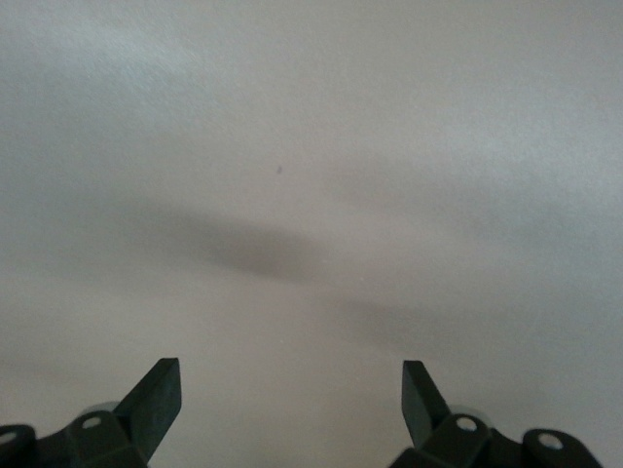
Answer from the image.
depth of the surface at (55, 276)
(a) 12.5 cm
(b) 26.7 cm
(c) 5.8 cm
(b) 26.7 cm
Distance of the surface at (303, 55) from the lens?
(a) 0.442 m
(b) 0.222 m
(b) 0.222 m
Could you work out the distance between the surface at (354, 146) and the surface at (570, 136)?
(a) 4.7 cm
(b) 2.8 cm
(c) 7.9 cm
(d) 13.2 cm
(d) 13.2 cm
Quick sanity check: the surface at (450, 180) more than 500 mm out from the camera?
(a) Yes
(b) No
(b) No
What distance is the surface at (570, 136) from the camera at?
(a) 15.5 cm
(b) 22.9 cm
(b) 22.9 cm
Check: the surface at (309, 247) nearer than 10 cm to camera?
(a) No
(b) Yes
(a) No
